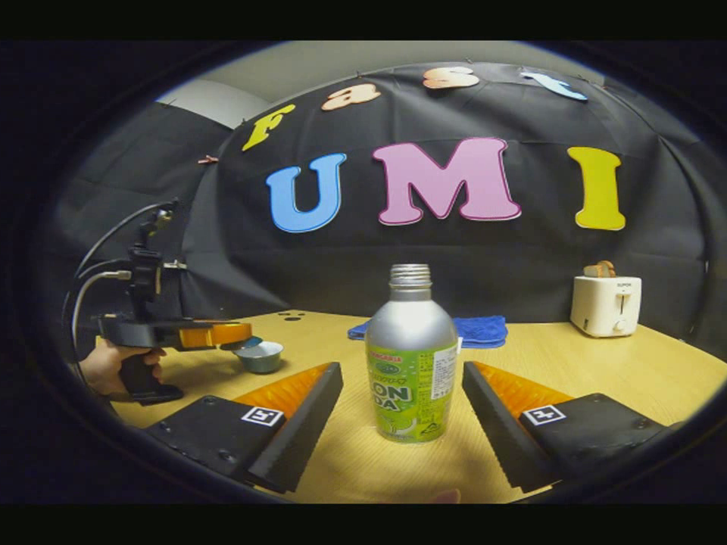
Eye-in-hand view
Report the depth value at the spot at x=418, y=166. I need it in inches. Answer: 21.4 in
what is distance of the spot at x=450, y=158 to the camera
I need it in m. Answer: 0.508 m
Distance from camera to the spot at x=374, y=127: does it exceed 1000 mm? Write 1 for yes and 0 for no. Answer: 0
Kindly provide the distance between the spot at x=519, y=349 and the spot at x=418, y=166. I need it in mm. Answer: 560 mm
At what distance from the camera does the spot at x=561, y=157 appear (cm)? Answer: 36.1 cm
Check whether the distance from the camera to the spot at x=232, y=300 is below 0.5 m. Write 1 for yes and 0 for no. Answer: 0
